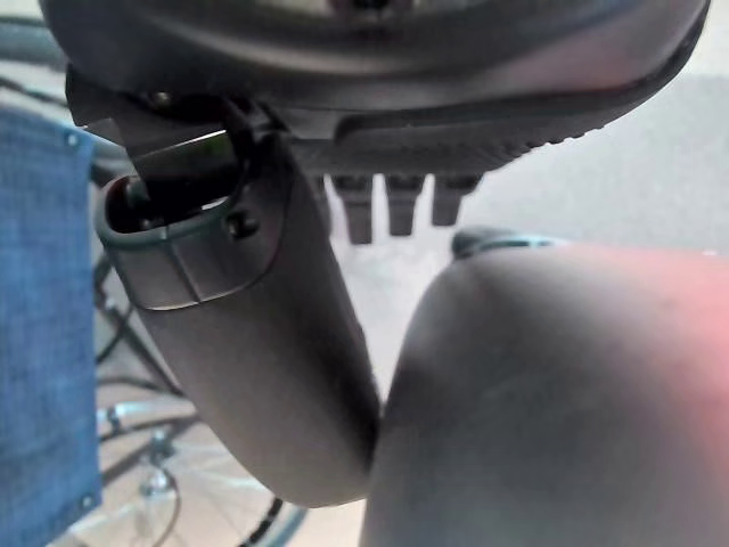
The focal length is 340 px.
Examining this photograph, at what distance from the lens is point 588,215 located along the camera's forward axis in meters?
0.548

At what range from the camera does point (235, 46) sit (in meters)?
0.040

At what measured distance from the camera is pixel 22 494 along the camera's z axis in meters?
0.318

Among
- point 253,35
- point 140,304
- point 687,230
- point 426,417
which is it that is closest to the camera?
point 253,35

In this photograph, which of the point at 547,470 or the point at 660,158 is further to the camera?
the point at 660,158

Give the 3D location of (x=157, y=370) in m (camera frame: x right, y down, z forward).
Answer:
(-0.408, 0.170, 0.690)

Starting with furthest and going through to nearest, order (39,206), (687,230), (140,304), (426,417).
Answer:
(687,230) → (39,206) → (426,417) → (140,304)

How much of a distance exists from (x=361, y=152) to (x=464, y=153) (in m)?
0.020

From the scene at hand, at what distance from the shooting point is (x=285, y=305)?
62 millimetres

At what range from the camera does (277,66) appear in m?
0.042

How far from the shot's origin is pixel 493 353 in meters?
0.097

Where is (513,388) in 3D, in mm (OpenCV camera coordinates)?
(38, 26, 86)

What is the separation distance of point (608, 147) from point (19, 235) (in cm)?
77.0

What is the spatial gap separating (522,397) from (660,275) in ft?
0.209

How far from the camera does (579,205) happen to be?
55.4 cm

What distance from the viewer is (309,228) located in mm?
65

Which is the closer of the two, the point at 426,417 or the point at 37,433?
the point at 426,417

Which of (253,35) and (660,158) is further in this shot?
(660,158)

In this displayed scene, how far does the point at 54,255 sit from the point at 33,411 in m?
0.150

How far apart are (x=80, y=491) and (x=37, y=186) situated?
0.317 m

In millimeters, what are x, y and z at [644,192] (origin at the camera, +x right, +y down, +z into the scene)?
(437, -145, 529)

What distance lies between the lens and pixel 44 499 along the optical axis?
336 millimetres
